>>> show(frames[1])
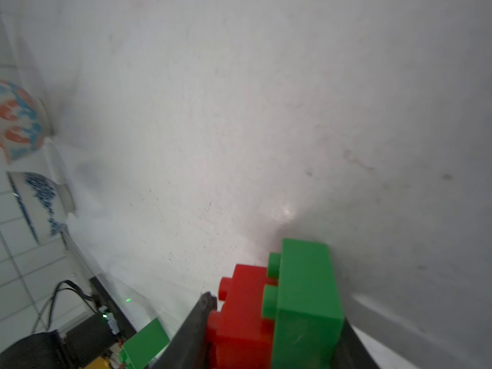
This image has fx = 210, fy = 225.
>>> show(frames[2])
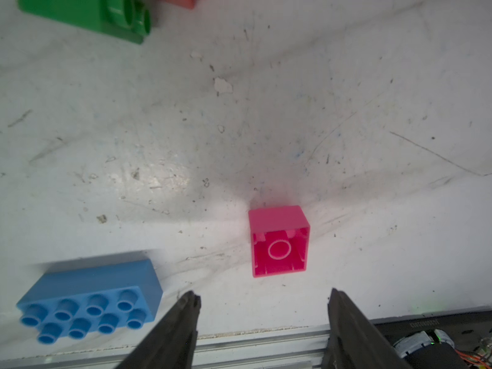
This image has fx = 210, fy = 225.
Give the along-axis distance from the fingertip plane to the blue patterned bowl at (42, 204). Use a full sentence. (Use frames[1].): Looking down the gripper's axis, the fingertips are behind the blue patterned bowl at (42, 204) by 21.4 cm.
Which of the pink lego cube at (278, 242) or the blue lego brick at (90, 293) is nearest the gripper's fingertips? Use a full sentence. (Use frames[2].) Of the pink lego cube at (278, 242) and the blue lego brick at (90, 293), the one with less distance to the fingertips is the pink lego cube.
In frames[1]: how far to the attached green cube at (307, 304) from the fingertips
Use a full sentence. From the fingertips, the distance to the attached green cube at (307, 304) comes to 4.1 cm.
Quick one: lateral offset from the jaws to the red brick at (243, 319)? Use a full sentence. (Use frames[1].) In the left-right direction, the red brick at (243, 319) is displaced from the claw by 0.8 cm to the left.
